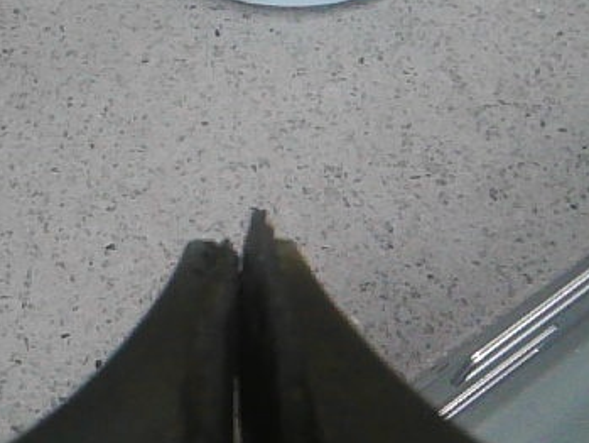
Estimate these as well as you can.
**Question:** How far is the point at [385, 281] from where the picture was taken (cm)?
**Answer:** It's 30.2 cm away.

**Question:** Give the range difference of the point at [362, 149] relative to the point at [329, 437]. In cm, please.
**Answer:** 24.8 cm behind.

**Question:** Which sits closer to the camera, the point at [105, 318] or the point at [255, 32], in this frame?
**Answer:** The point at [105, 318], I think.

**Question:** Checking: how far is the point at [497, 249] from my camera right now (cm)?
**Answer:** Looks like 30.7 cm.

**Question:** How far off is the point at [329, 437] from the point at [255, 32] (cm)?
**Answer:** About 28.7 cm, straight-line.

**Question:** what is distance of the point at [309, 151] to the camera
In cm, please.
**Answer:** The camera is 32.2 cm from the point at [309, 151].

